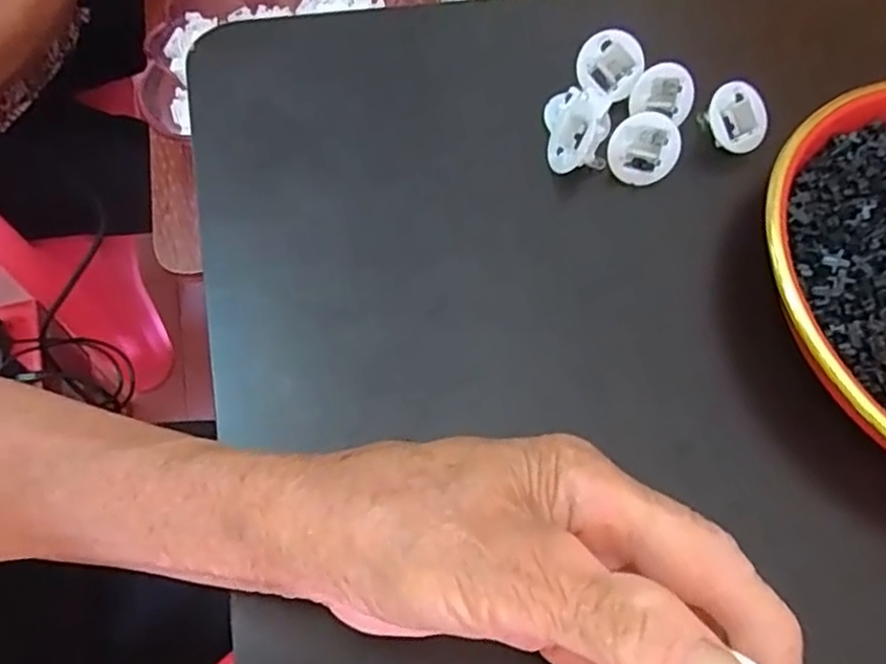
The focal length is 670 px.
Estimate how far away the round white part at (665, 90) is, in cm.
32.9
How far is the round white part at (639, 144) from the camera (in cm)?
31.2
